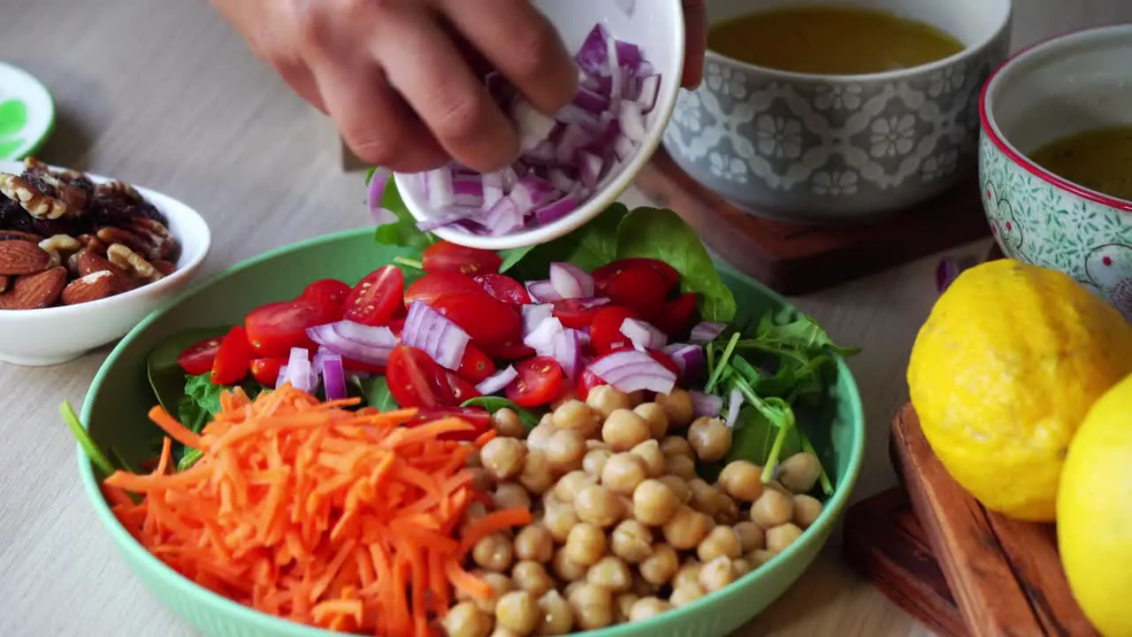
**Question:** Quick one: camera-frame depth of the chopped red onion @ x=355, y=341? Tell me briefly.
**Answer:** 0.584 metres, roughly.

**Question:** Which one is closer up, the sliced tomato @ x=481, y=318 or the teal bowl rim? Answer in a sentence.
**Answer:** The teal bowl rim is closer.

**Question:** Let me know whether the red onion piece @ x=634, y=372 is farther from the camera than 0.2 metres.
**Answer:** Yes.

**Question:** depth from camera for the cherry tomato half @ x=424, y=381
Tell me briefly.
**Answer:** 0.566 metres, roughly.

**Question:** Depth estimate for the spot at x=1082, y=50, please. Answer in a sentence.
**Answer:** The spot at x=1082, y=50 sits about 0.600 metres away.

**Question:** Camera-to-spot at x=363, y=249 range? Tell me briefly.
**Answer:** About 0.643 metres from the camera.

